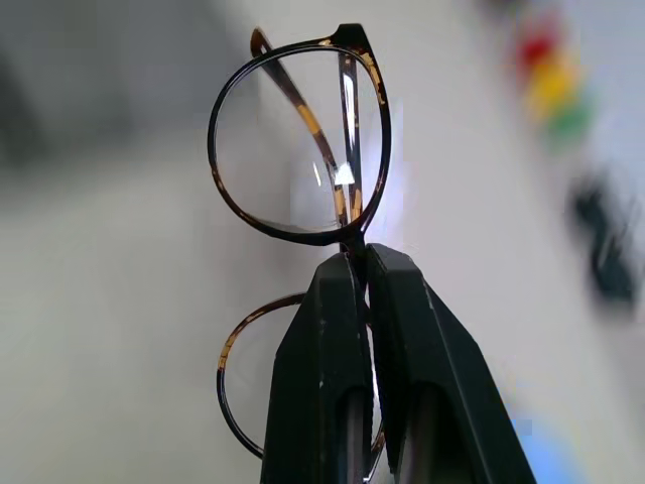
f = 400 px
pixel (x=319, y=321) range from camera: 68 mm.
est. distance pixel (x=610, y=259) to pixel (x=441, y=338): 483 mm.
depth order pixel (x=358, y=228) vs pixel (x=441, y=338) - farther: Pixel (x=358, y=228).
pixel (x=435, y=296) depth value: 75 mm.
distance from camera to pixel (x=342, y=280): 77 mm.
